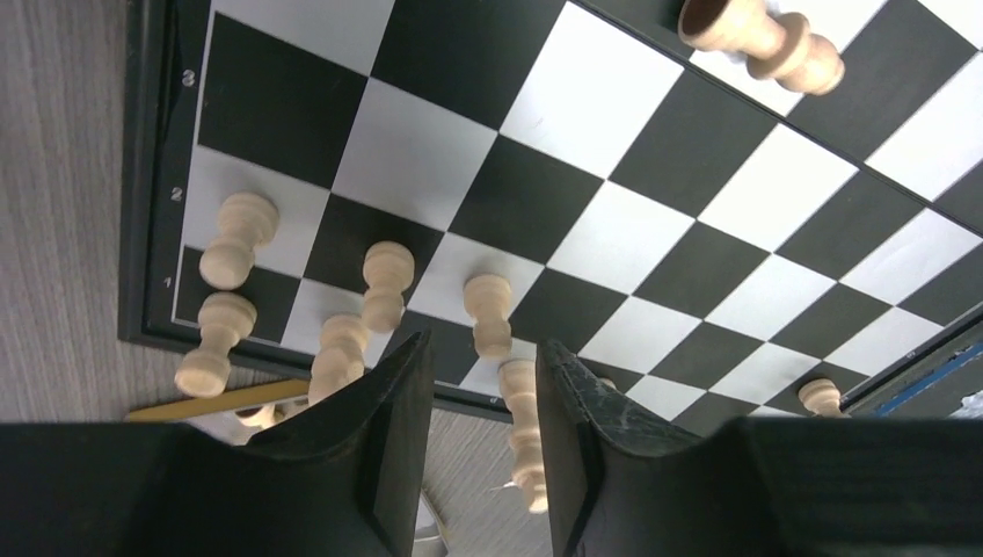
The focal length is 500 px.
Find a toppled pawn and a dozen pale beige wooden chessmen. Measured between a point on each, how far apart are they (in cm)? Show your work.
Toppled pawn: at (226, 313), depth: about 15.9 cm
Dozen pale beige wooden chessmen: at (793, 57), depth: about 11.4 cm
Gap across the image: about 16.6 cm
Depth gap = 15.9 - 11.4 = 4.5 cm
Total distance = sqrt(gap across the image^2 + depth gap^2) = sqrt(16.6^2 + 4.5^2) = 17.2 cm
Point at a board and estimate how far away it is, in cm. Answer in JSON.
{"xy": [725, 223], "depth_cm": 16.2}
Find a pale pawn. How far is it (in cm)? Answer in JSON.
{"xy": [387, 269], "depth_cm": 15.0}
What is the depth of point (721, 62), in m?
0.127
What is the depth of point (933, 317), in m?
0.205
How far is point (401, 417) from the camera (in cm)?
9.5
